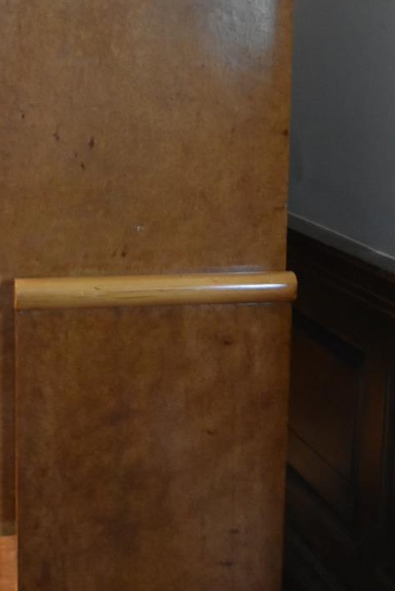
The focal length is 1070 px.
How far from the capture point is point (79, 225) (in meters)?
1.42

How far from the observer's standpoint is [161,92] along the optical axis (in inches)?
55.7

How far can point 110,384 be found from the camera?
1.46 meters

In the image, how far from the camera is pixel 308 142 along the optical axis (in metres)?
2.24

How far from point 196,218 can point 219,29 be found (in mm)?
260

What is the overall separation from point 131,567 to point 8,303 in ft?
1.38

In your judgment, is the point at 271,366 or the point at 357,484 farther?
the point at 357,484

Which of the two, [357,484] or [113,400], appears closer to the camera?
[113,400]

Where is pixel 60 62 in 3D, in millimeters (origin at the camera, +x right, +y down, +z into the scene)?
(-178, -303, 1364)

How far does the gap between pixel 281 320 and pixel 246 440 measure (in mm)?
179

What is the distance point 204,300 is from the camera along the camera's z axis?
4.82ft

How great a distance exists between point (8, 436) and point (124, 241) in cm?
31

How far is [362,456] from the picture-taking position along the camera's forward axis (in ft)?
6.59

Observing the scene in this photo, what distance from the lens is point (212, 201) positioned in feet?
4.81

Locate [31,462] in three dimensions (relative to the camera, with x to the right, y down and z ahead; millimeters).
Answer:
(-225, 225, 1454)

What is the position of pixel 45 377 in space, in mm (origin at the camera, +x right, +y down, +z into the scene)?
(-203, 109, 1428)

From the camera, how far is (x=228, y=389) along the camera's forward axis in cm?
151

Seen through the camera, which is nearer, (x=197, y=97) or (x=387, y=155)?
(x=197, y=97)

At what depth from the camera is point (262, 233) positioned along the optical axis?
1.50 m

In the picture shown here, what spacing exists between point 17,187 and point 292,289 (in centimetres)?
41

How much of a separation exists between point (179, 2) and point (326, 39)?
2.57 ft
